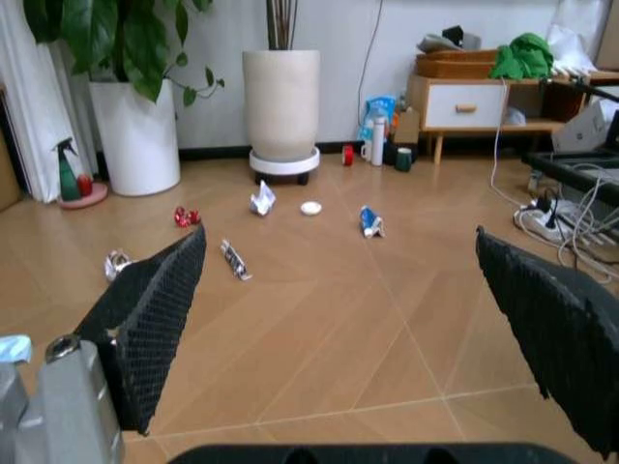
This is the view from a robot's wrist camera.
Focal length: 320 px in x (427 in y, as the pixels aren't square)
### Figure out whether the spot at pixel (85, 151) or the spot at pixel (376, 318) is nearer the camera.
spot at pixel (376, 318)

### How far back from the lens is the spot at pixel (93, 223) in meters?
1.33

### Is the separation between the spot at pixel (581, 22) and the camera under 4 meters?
Yes

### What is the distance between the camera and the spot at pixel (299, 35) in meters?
1.91

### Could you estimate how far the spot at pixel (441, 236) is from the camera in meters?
1.24

